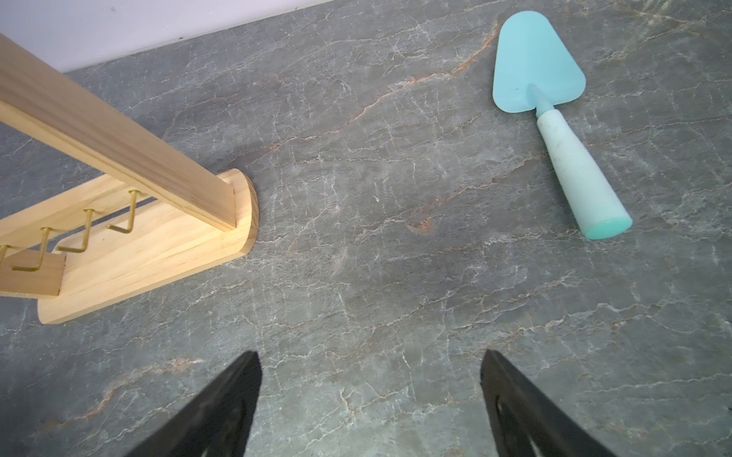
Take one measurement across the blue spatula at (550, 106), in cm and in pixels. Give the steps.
Real size ≈ 19.2 cm
Edge pixels: (500, 30), (630, 225)
Apparent size = √((630 - 500)² + (225 - 30)²) = 234 px
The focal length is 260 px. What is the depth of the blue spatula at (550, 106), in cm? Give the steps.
Depth = focal length · real size / apparent size = 260 · 19.2 / 234 = 21.3 cm
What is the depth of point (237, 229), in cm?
24.3
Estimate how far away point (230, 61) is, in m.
0.349
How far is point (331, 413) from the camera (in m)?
0.190
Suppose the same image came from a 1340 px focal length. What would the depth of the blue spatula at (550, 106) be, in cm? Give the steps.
Depth = focal length · real size / apparent size = 1340 · 19.2 / 234 = 109.9 cm
